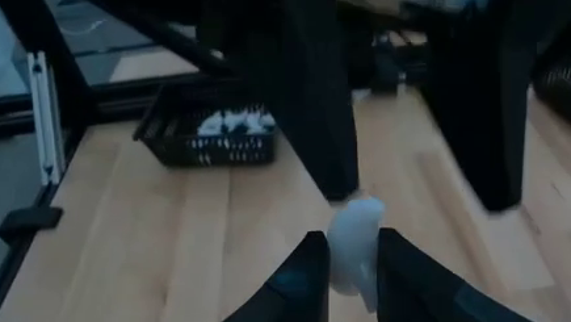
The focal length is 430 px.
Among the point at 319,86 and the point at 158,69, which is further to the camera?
the point at 158,69

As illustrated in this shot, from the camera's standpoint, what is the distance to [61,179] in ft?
1.634

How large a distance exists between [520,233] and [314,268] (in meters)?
0.350

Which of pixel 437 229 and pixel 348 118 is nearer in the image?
pixel 348 118

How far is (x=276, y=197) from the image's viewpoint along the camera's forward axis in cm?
43.5

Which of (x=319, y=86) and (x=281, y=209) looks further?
(x=281, y=209)

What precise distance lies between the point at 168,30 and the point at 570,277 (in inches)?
18.44

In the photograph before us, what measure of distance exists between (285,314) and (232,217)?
363 mm

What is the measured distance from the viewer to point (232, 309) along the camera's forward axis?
34.6 centimetres

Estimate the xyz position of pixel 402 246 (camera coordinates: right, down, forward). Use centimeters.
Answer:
(2.7, 2.0, 9.5)

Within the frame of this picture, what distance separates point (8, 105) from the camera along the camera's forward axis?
59.3cm

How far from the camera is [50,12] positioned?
19.00 inches

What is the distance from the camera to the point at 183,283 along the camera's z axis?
371 mm

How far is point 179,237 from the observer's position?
0.412 meters

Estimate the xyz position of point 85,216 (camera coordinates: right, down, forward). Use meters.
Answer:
(-0.206, 0.058, 0.449)

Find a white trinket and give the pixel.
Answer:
[356, 246]

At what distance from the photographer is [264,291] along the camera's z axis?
7.3cm

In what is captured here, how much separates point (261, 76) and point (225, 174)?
13.54 inches
